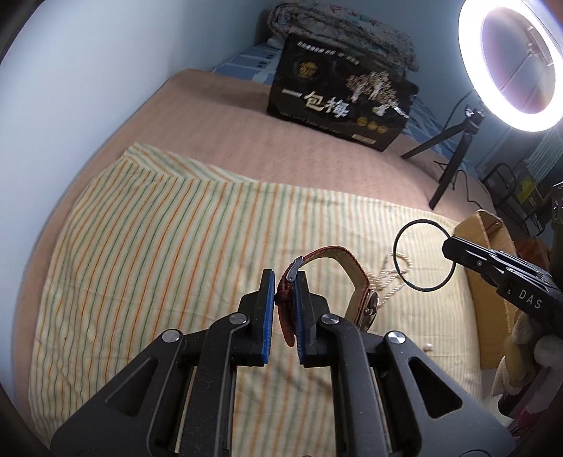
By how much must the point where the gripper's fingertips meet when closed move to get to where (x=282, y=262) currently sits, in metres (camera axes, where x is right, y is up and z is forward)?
(0.001, -0.002, 0.065)

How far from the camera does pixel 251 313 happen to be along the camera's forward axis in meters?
0.085

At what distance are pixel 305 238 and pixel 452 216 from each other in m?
0.333

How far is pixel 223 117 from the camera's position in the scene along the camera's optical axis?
30.2 cm

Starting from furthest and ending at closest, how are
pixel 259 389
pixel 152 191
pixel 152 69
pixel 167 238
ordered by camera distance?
pixel 152 69 > pixel 152 191 > pixel 167 238 > pixel 259 389

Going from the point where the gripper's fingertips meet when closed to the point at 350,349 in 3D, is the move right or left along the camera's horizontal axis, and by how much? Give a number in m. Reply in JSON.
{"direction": "right", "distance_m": 0.023}

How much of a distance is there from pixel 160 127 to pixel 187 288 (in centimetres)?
23.7

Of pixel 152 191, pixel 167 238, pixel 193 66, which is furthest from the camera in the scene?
pixel 193 66

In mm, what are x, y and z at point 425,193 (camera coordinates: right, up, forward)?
(269, 54, 341)

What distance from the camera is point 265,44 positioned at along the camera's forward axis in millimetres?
769

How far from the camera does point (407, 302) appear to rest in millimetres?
202

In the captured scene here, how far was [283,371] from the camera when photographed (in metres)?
0.142

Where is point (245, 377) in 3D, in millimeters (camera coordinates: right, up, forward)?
(-28, -119, 133)

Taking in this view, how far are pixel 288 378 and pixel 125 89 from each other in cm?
42.0

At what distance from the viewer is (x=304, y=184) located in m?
0.260

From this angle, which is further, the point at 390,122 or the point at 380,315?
the point at 390,122

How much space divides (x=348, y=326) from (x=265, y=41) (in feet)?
3.754

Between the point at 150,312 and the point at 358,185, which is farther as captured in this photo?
the point at 358,185

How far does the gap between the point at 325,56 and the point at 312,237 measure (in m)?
0.270

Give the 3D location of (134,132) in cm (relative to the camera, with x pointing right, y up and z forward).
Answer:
(-21.3, 13.0, 24.1)

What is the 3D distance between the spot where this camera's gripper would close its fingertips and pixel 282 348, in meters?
0.071

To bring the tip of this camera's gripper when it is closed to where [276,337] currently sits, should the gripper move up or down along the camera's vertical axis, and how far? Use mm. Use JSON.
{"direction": "down", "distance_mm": 58}

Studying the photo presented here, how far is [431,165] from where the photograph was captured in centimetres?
42.0

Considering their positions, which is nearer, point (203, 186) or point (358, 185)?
point (203, 186)

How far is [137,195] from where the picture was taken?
18.9 centimetres

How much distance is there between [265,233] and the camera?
207 mm
